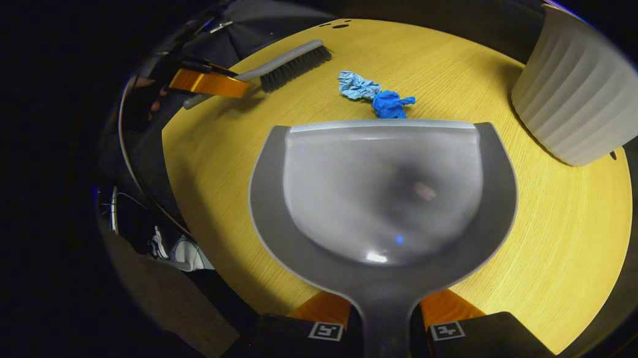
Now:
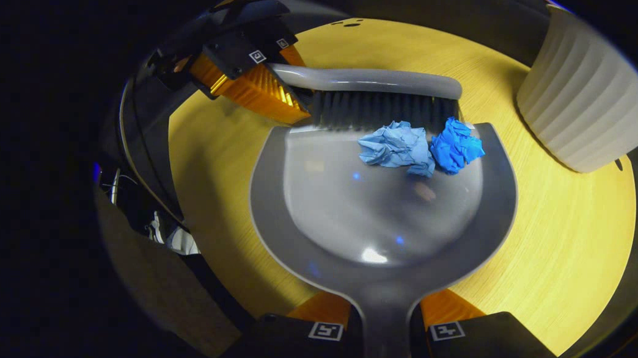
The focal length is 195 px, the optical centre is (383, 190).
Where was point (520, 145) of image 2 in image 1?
[517, 143]
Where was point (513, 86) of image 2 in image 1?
[507, 84]
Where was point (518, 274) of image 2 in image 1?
[522, 268]
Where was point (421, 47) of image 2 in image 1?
[413, 47]
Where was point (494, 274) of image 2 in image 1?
[500, 270]
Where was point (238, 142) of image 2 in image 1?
[234, 150]
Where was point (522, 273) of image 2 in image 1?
[525, 267]
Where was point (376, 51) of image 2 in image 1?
[368, 52]
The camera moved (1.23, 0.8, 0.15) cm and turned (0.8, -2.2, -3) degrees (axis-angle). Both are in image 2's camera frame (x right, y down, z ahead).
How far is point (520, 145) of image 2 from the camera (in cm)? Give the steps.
Same point in image 1: (517, 143)
Lens distortion: too large to triangulate
Depth: about 20.0 cm
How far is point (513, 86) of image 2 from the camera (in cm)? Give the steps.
Same point in image 1: (507, 84)
Lens distortion: too large to triangulate
Depth: about 25.2 cm
